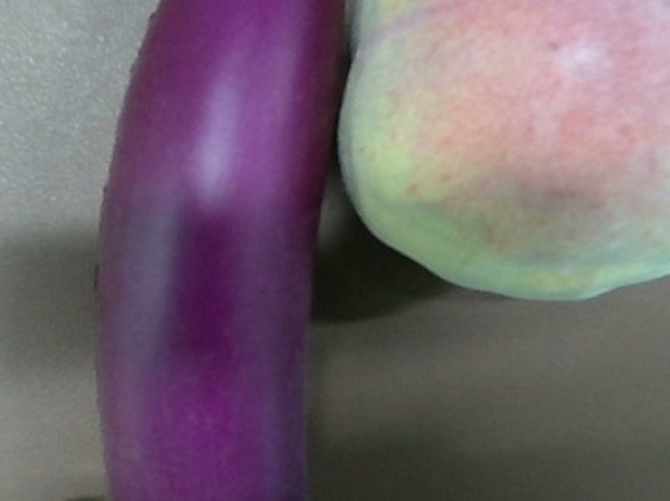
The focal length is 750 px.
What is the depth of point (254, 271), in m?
0.13
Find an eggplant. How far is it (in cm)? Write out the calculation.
Location: (214, 292)
Endpoints: (98, 307), (309, 316)
Span in pixels = √((309 − 98)² + (316 − 307)²) = 211 px
Actual span ≈ 3.8 cm
Depth = focal length × actual span ÷ span in pixels = 750 × 3.8 ÷ 211 = 13.5 cm
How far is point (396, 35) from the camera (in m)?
0.12
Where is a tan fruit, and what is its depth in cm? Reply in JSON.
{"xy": [576, 62], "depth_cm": 10.1}
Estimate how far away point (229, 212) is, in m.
0.12
